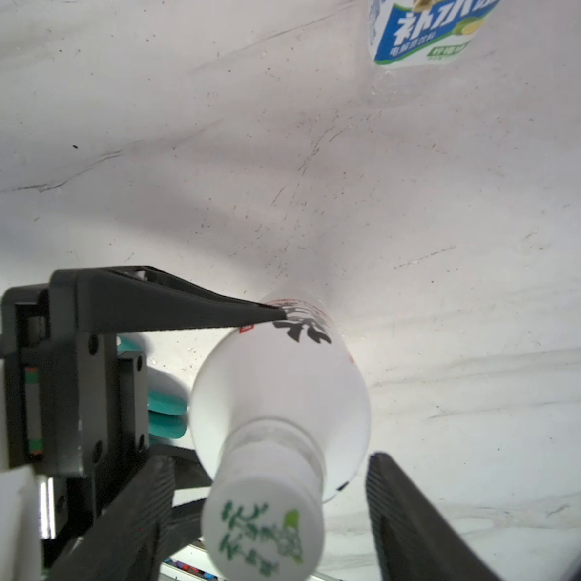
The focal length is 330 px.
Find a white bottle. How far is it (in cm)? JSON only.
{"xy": [280, 399], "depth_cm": 11.1}
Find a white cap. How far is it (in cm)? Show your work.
Position in the image: (263, 515)
Endpoints: (203, 512), (322, 512)
Apparent size = 322 - 203 = 119 px
True size ≈ 2.9 cm
Depth = focal length * true size / apparent size = 330 * 2.9 / 119 = 8.0 cm
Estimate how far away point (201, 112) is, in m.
0.305
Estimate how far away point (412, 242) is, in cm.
29.3
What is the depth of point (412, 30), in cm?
18.3
